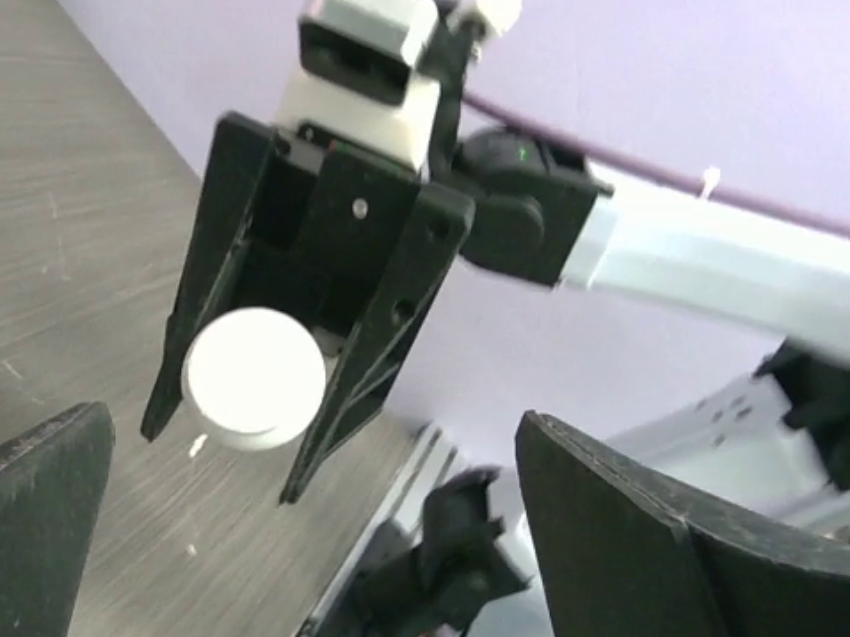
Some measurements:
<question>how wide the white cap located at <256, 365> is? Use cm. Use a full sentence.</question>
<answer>In reality, the white cap located at <256, 365> is 4.3 centimetres wide.</answer>
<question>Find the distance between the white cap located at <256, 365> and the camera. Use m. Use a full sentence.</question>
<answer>Relative to the camera, the white cap located at <256, 365> sits at a depth of 0.219 metres.</answer>
